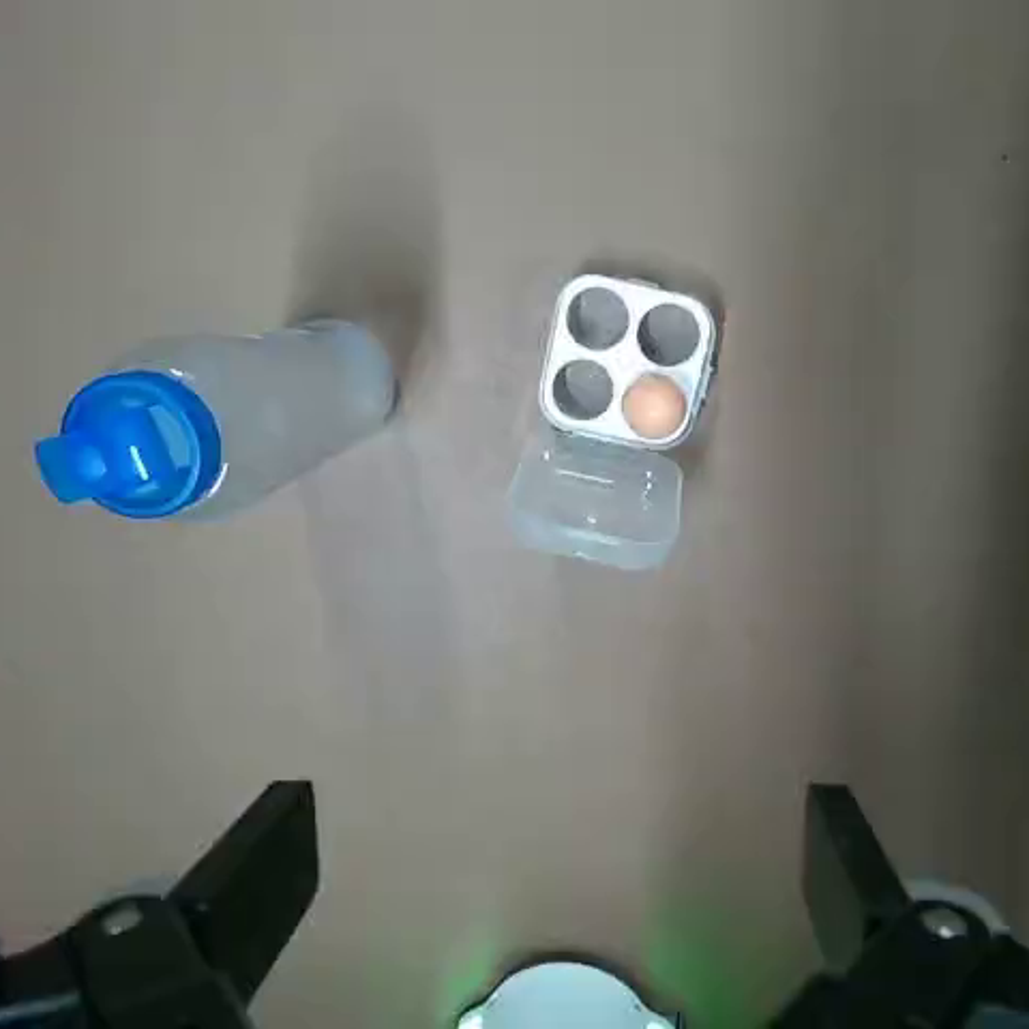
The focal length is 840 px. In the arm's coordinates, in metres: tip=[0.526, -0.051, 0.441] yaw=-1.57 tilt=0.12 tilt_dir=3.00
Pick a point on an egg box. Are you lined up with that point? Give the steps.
Egg box: pixel (631, 359)
Where the gripper would land: (619, 447)
Error right in the image ≈ 0.009 m
Error up in the image ≈ 0.059 m
Image right, in the arm's axes = (cos(yaw), sin(yaw)) = (cos(-1.57), sin(-1.57)) = (0.001, -1.000)
Image up, in the arm's axes = (-sin(yaw), cos(yaw)) = (1.000, 0.001)
Move = error right · image right + error up · image up = 0.009 · (0.001, -1.000) + 0.059 · (1.000, 0.001) = (0.059, -0.009) m
New position = tip + move = (0.526, -0.051) + (0.059, -0.009) = (0.585, -0.060) m
Length of the move = √(0.059² + (-0.009)²) = 0.060 m
Lined up (within 0.02 m)? 0.060 ≥ 0.02, so no
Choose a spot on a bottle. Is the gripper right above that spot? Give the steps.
Bottle: pixel (219, 419)
Where the gripper would land: (619, 447)
Error right in the image ≈ -0.172 m
Error up in the image ≈ 0.044 m
Image right, in the arm's axes = (cos(yaw), sin(yaw)) = (cos(-1.57), sin(-1.57)) = (0.001, -1.000)
Image up, in the arm's axes = (-sin(yaw), cos(yaw)) = (1.000, 0.001)
Move = error right · image right + error up · image up = -0.172 · (0.001, -1.000) + 0.044 · (1.000, 0.001) = (0.044, 0.172) m
New position = tip + move = (0.526, -0.051) + (0.044, 0.172) = (0.570, 0.121) m
Length of the move = √(0.044² + 0.172²) = 0.178 m
Lined up (within 0.02 m)? 0.178 ≥ 0.02, so no
